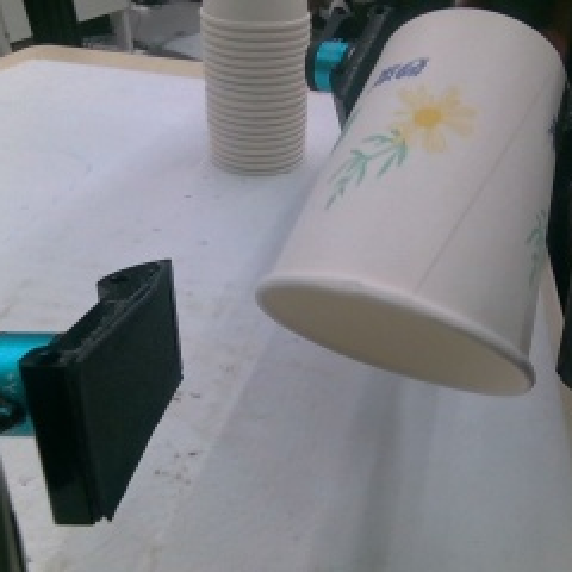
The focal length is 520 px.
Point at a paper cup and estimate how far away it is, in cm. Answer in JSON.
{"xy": [399, 282], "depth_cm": 9.6}
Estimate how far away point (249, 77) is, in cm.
32.9
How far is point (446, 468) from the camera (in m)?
0.20
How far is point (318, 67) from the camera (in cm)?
15.9
